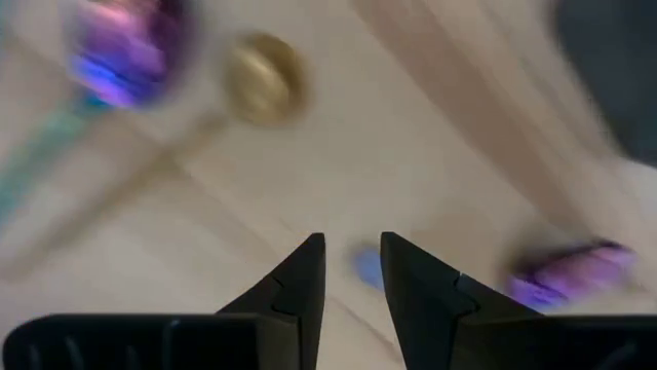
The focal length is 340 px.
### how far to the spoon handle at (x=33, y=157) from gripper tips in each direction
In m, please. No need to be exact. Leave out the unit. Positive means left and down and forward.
+0.14, -0.02, +0.05

